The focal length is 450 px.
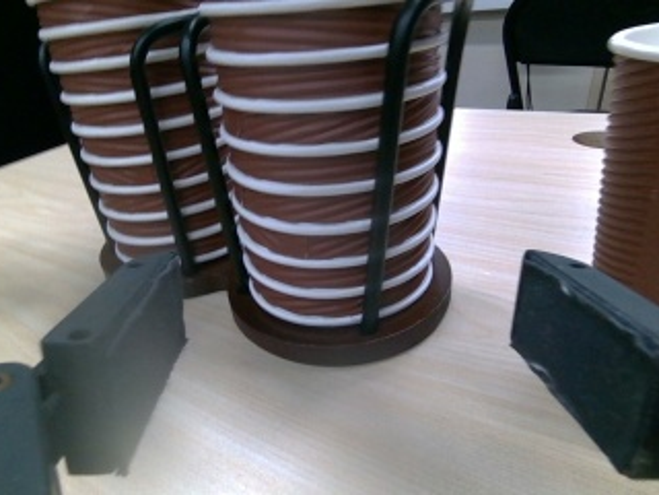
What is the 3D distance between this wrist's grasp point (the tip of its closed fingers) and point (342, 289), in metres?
0.056

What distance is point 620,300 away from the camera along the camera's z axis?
0.077 meters

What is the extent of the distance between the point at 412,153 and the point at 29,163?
461mm

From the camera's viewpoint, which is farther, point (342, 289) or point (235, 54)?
point (342, 289)

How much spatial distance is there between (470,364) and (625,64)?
11.3 cm

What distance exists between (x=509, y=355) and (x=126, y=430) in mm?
148

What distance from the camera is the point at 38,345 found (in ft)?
0.668

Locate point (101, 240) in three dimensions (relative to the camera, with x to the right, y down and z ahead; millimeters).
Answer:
(-154, -5, 293)

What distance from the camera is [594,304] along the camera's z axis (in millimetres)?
77

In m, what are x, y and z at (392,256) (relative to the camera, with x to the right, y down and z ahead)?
(0.023, 0.004, 0.171)

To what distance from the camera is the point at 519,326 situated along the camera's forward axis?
0.099 metres

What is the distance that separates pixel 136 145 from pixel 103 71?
3.2 cm

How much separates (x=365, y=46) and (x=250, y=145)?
4.9 cm

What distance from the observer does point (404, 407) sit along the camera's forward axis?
0.520 feet

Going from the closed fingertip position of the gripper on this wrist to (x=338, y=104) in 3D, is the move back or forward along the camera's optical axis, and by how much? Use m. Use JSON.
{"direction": "forward", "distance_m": 0.023}

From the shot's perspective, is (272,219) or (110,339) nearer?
(110,339)

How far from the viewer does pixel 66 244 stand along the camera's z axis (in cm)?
29.1

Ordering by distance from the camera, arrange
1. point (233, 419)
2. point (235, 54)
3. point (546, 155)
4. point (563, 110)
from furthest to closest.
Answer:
point (563, 110) > point (546, 155) > point (233, 419) > point (235, 54)

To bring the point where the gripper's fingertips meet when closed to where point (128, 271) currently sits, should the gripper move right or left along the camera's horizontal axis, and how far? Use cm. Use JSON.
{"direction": "left", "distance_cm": 4.3}

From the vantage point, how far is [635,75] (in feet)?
0.463

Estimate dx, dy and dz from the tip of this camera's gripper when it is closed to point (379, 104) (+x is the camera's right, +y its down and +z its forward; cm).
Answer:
(1.2, -5.2, 2.5)

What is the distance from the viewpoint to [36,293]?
0.243m

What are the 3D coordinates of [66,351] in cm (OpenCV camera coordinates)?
(-3.8, 1.5, 6.3)

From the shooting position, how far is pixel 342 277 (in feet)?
0.544

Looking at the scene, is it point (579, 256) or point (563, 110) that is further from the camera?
point (563, 110)

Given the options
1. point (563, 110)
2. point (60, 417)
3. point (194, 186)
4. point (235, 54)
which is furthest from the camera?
point (563, 110)

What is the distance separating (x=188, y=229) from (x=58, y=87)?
0.313ft
